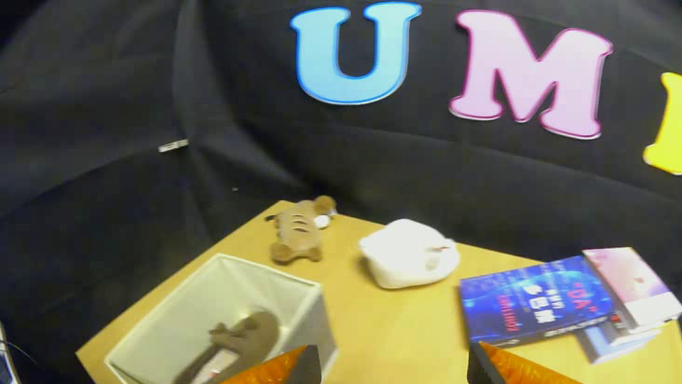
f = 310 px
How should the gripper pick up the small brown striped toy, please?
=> Please close the fingers gently around its body and lift it straight up.
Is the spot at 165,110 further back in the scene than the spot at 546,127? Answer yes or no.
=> yes
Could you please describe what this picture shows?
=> A light wooden table against a black cloth backdrop with colourful letters holds a pale open bin with a brown item inside, a small brown striped toy, a white rounded soft-looking object and some boxes, with orange-and-black gripper fingers at the bottom edge.
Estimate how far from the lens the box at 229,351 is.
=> around 0.392 metres
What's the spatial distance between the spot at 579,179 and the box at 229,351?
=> around 0.828 metres
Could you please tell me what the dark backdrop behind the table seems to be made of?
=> It seems to be black fabric.
